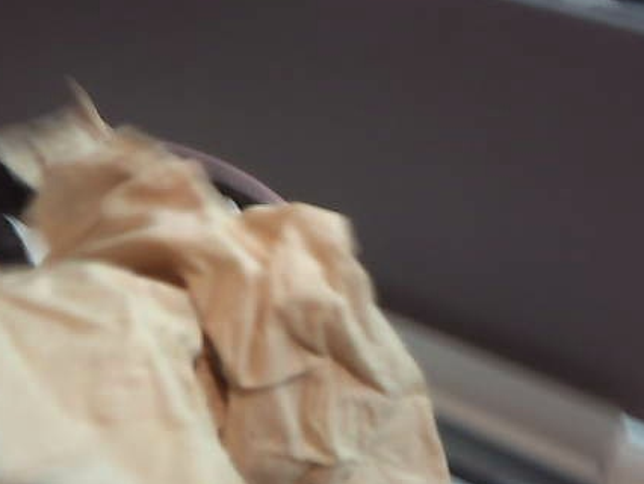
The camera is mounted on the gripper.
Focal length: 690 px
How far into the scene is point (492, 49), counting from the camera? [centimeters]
52.1 cm

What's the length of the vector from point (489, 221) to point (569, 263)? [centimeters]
7.2 cm

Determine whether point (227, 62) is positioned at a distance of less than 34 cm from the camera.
No

